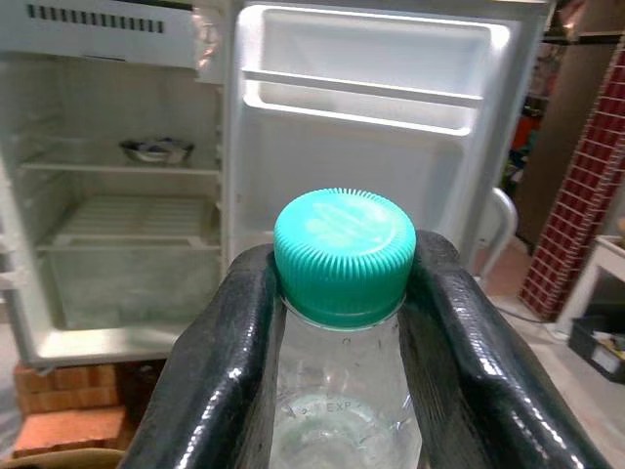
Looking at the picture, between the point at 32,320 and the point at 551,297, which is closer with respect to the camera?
the point at 32,320

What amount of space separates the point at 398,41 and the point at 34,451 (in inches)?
41.91

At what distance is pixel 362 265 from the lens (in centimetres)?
7.4

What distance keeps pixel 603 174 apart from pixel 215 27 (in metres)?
1.299

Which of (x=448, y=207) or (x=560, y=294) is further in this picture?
(x=560, y=294)

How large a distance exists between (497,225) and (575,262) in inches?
38.34

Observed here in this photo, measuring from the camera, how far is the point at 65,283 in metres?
0.861

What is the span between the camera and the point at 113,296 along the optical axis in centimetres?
90.1

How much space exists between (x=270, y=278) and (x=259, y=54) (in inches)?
22.60

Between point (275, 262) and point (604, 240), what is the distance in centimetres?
161.5

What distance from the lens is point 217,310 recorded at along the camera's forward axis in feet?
0.226

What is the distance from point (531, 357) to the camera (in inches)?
2.40

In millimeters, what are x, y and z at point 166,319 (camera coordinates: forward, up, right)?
(956, -214, -348)

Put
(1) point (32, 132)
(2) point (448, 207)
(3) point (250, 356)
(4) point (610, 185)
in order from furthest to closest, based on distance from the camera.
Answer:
(4) point (610, 185), (1) point (32, 132), (2) point (448, 207), (3) point (250, 356)

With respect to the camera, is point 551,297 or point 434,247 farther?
point 551,297

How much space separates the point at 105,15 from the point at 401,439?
78.6 cm

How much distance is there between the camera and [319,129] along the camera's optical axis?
0.561 metres

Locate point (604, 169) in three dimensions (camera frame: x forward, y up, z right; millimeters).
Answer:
(1286, 205, 982)

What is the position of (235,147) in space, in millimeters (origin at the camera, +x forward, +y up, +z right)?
(587, 126, -110)

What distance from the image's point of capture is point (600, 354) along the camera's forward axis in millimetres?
1291

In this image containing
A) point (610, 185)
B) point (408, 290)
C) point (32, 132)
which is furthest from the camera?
point (610, 185)

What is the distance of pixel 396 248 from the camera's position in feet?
0.253

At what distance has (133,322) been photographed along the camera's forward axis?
940mm
